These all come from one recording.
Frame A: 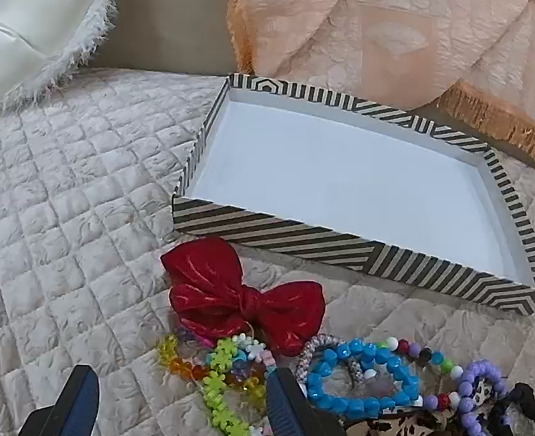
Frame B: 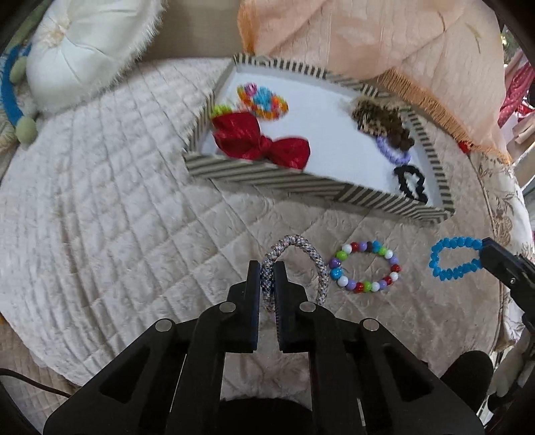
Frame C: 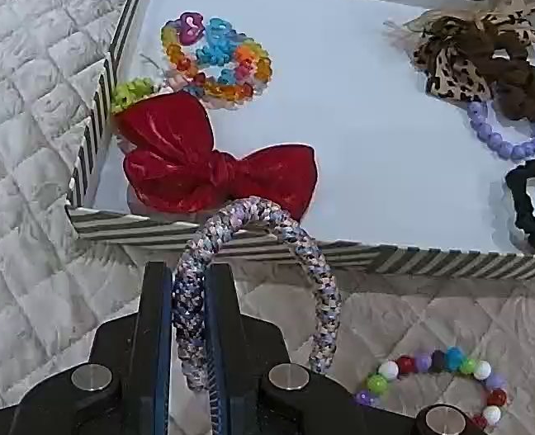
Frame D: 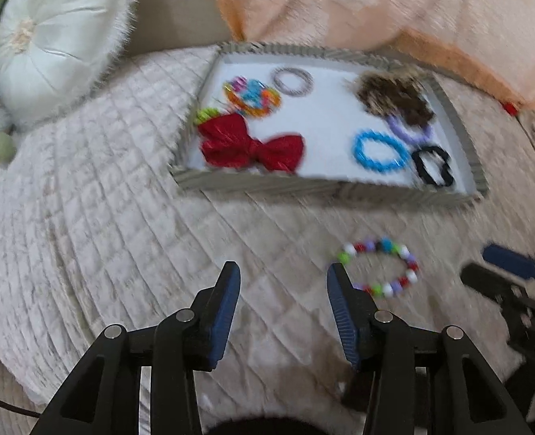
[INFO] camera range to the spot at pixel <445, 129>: 10.3in.
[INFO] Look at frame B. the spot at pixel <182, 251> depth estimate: 6.4in.
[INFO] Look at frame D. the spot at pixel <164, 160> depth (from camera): 9.8in.
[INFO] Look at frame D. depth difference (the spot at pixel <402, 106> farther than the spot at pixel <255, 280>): 2.5in.
